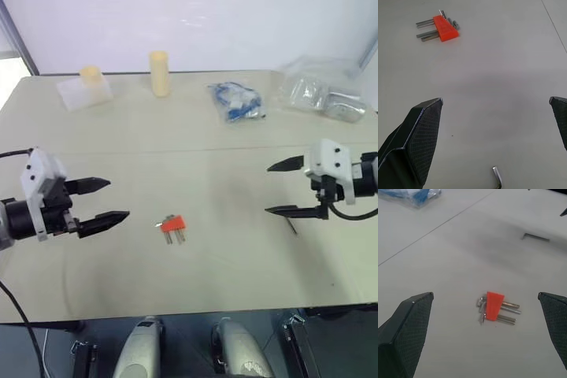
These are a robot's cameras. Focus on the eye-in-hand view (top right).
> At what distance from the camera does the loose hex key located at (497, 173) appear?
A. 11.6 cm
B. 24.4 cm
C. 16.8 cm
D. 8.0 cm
C.
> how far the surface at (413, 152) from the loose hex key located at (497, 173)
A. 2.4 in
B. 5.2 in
B.
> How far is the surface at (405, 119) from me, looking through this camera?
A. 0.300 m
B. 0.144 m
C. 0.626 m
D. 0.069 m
D.
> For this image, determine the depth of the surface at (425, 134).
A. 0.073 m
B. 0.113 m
A.
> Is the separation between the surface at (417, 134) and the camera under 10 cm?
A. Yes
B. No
A.
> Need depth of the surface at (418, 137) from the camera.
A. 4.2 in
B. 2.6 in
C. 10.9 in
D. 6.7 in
B.
